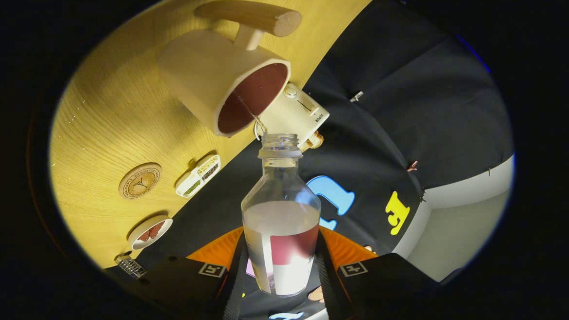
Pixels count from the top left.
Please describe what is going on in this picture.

Seen through a fisheye view, a gripper holds a clear bottle beneath the mouth of a tilted cream cup, with a wooden table and black cloth around them.

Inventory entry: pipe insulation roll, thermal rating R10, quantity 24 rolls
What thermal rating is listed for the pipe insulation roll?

The listed thermal rating is R10.

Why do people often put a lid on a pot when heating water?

A lid traps heat and steam, so the water boils sooner.

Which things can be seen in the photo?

A clear bottle, a tilted cream cup with a reddish inside, a wooden table, black cloth, blue and yellow shapes, and gripper fingers are in view.

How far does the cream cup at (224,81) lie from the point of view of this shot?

6.6 centimetres

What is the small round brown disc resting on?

The wooden table

